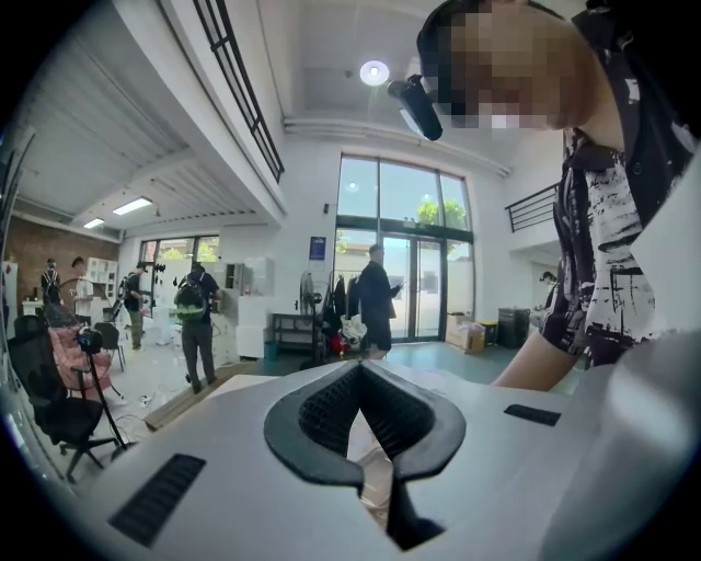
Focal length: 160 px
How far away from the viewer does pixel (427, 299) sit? 402.1 centimeters
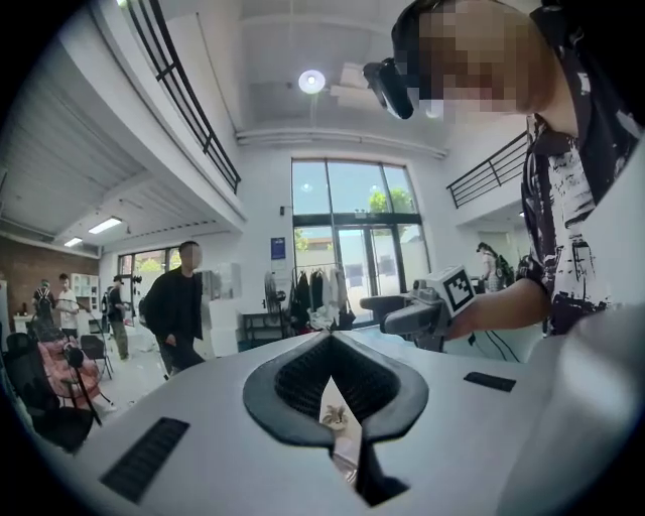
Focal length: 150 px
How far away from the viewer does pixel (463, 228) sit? 428.4 centimeters
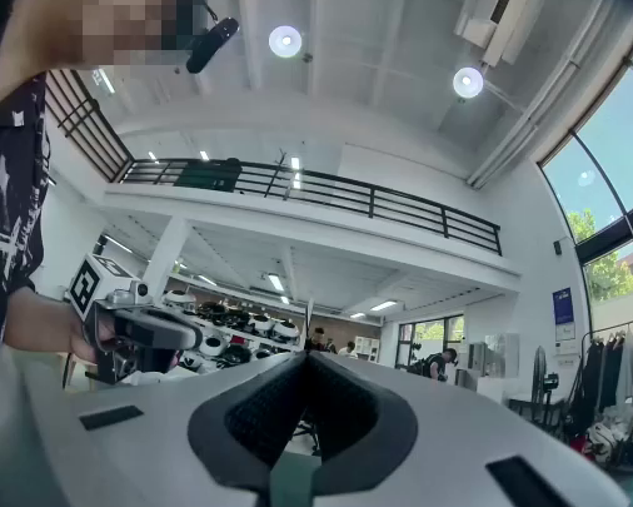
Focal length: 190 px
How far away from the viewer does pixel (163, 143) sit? 606.7 centimeters
